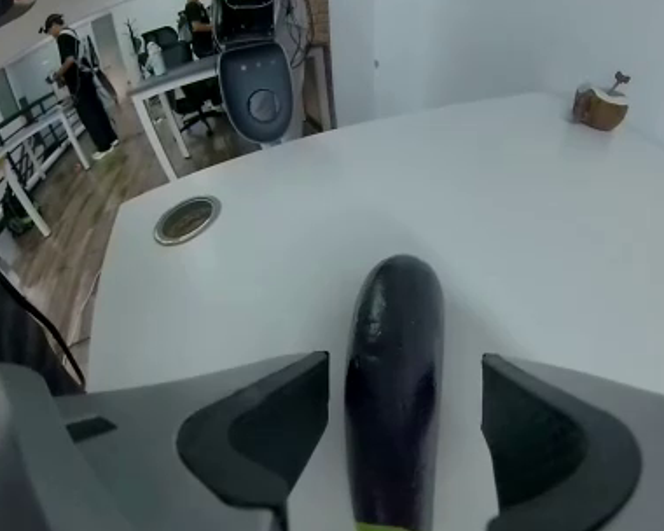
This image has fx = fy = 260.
Give the depth of the dark purple eggplant located at [397, 385] relative to the camera. I need it in inches. A rough figure will do. Tell me briefly. 3 inches or so.
camera to the surface at [521, 226] distance pls
I need it in inches. A rough figure will do. Tell me briefly. It's about 7 inches away.
How far does the white table located at [572, 236] sit from the dark purple eggplant located at [397, 385]? I need it in inches. A rough figure will do. Tell me briefly. 8 inches or so.
depth from camera for the white table located at [572, 236]
I need it in inches. A rough figure will do. Tell me briefly. Looks like 7 inches.
